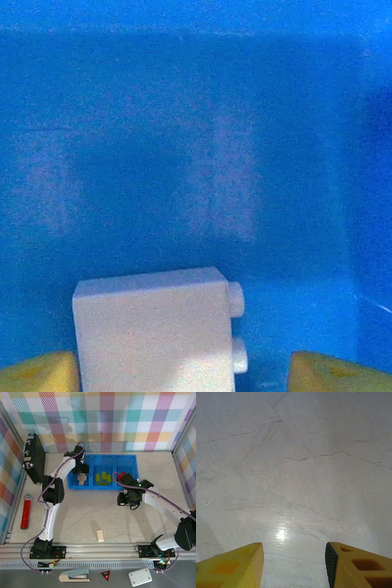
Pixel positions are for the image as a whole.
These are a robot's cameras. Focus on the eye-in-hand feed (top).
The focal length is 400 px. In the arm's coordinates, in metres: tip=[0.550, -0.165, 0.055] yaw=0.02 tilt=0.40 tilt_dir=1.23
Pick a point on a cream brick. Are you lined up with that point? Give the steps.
Cream brick: pixel (154, 353)
Going straight down, the gripper lands at: (179, 363)
Gap right in the picture ≈ -0.006 m
Gap up in the picture ≈ 0.003 m
Picture right, in the arm's axes = (cos(yaw), sin(yaw)) = (cos(0.02), sin(0.02)) = (1.000, 0.020)
Picture up, in the arm's axes = (-sin(yaw), cos(yaw)) = (-0.020, 1.000)
Move = gap right × picture right + gap up × picture up = -0.006 × (1.000, 0.020) + 0.003 × (-0.020, 1.000) = (-0.006, 0.003) m
Target = tip + move = (0.550, -0.165) + (-0.006, 0.003) = (0.544, -0.162) m
Distance to move = √((-0.006)² + 0.003²) = 0.007 m
Lined up (within 0.02 m)? 0.007 < 0.02, so yes
